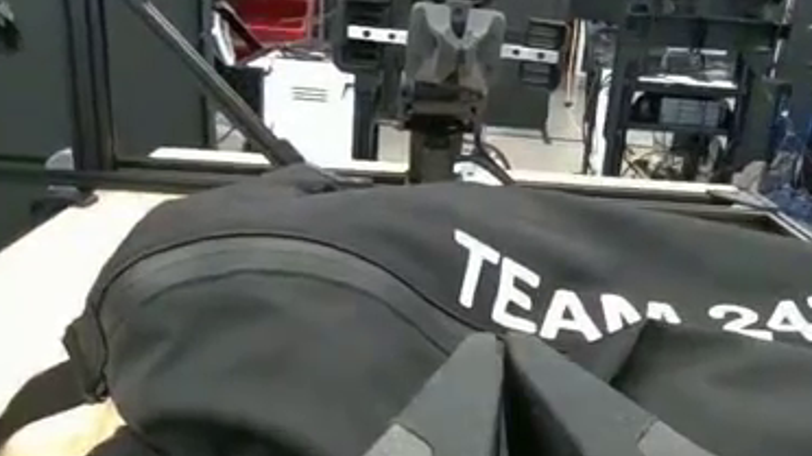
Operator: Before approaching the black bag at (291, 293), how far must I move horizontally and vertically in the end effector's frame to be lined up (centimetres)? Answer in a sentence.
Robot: To center the black bag at (291, 293) on the tool axis, the gripper moves 5.6 cm to the left and 4.5 cm down.
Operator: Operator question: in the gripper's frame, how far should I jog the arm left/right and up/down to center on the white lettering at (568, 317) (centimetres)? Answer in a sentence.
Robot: To line the gripper up with the white lettering at (568, 317) in its own frame, it should move 5.6 cm to the right and 9.8 cm down.
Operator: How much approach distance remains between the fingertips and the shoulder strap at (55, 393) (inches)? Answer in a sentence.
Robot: The forward offset of the shoulder strap at (55, 393) from the gripper's fingertips along the tool axis is 7.2 in.
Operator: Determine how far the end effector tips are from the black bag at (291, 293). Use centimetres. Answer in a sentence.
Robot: From the end effector fingertips to the black bag at (291, 293) it is 13.8 cm.
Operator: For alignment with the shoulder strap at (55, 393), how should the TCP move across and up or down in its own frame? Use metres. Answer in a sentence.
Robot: Aligning the claw with the shoulder strap at (55, 393) in the tool frame takes 0.184 m to the left and 0.127 m down.
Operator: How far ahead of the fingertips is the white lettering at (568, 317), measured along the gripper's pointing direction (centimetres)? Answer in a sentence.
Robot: Counting only the direction the gripper points, the white lettering at (568, 317) is ahead of the jaw tips by 20.5 cm.
